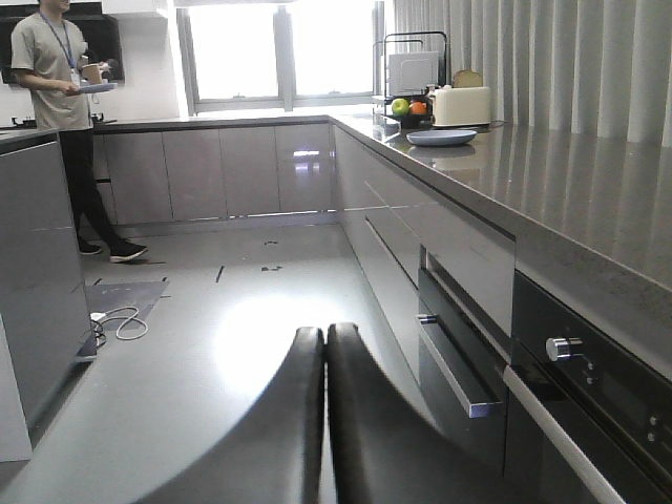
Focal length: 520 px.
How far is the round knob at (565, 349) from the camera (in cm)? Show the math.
Actual size ~ 4.4 cm
Opposite edges: (546, 349), (580, 349)
Size in the image = 580 - 546 = 34 px
Distance = focal length * actual size / size in the image = 520 * 4.4 / 34 = 67.3 cm
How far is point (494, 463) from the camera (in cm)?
100.2
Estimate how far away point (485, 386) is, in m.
1.01
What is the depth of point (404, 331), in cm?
179.0
